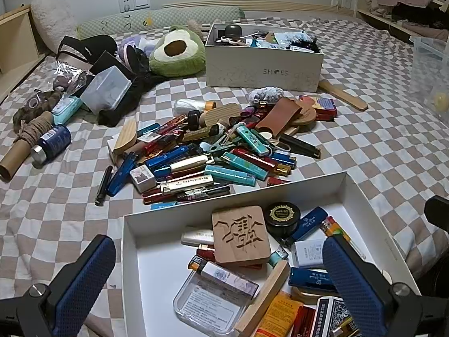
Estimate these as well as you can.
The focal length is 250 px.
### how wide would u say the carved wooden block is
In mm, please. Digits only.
63

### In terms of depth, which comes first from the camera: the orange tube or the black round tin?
orange tube

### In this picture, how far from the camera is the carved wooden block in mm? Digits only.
279

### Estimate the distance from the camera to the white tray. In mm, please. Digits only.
293

